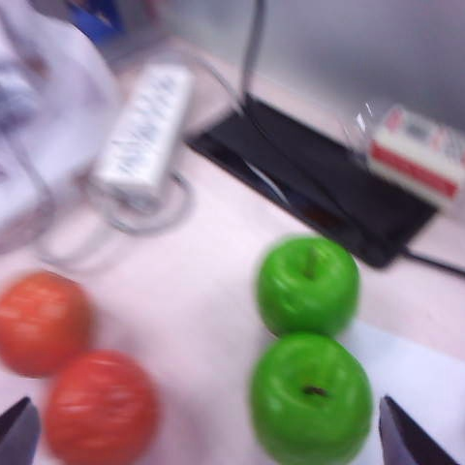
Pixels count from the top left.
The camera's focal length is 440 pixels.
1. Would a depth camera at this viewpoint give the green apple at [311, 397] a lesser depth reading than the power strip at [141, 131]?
yes
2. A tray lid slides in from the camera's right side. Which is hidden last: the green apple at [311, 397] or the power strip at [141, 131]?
the power strip
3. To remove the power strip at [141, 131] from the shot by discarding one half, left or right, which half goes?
left
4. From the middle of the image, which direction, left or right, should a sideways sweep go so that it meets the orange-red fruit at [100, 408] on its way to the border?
left
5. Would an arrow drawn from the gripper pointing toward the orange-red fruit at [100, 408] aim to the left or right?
left
